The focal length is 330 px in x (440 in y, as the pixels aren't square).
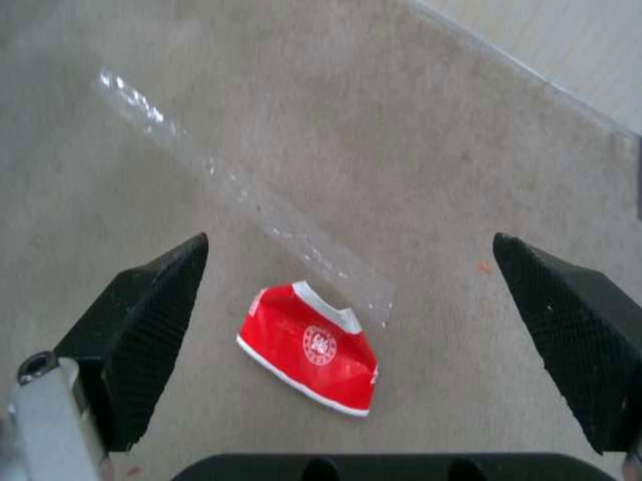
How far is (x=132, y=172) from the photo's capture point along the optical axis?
465mm

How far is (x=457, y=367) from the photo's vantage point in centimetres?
43.5

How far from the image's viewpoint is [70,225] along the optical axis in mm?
431

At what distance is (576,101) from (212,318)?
667mm

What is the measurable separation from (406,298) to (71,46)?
59.9 centimetres

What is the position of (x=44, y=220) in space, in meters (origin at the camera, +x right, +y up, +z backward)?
(-0.372, 0.021, -0.428)

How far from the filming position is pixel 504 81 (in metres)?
0.588

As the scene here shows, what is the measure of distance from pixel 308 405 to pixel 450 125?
0.415m

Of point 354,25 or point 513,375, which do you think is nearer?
point 513,375

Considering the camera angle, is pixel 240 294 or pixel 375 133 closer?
pixel 240 294

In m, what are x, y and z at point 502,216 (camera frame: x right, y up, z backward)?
(0.285, 0.029, -0.516)

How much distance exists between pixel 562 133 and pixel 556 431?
14.85 inches

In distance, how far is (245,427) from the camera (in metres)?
0.384

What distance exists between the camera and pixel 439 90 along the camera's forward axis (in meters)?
0.578

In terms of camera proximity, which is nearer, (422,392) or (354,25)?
(422,392)

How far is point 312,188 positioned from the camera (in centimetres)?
49.4

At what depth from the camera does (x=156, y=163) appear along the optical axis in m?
0.475

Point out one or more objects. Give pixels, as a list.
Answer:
- clear tape strip (248, 194)
